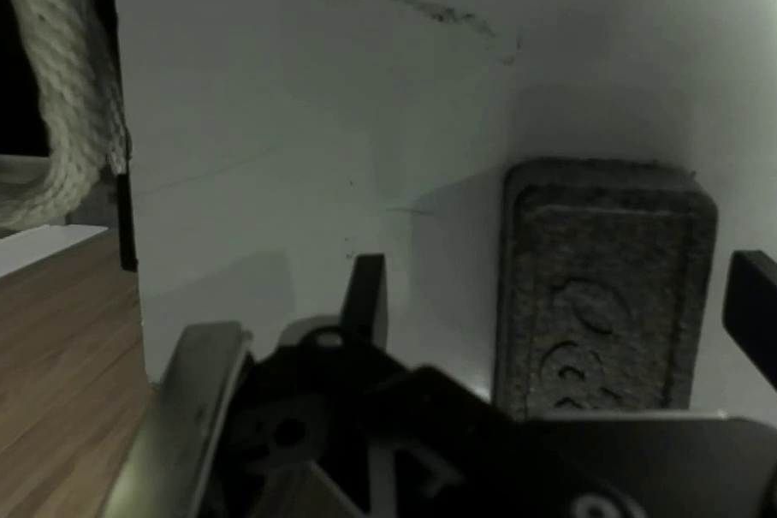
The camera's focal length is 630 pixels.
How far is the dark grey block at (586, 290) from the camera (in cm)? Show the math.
True size: about 5.5 cm
Opposite edges: (497, 286), (705, 296)
Size in pixels = sqrt((705 - 497)^2 + (296 - 286)^2) = 208 px
Depth = focal length * true size / size in pixels = 630 * 5.5 / 208 = 16.7 cm
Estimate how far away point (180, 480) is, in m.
0.080
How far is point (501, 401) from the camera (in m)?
0.186
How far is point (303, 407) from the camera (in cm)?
11.3
